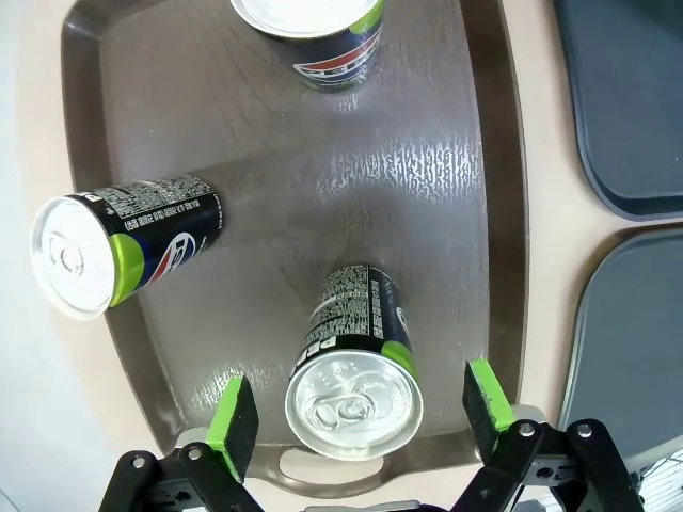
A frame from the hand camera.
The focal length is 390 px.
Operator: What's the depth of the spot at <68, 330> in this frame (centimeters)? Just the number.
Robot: 28.0
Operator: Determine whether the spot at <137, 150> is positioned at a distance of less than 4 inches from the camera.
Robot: no
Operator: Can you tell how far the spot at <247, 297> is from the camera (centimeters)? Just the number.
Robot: 25.4
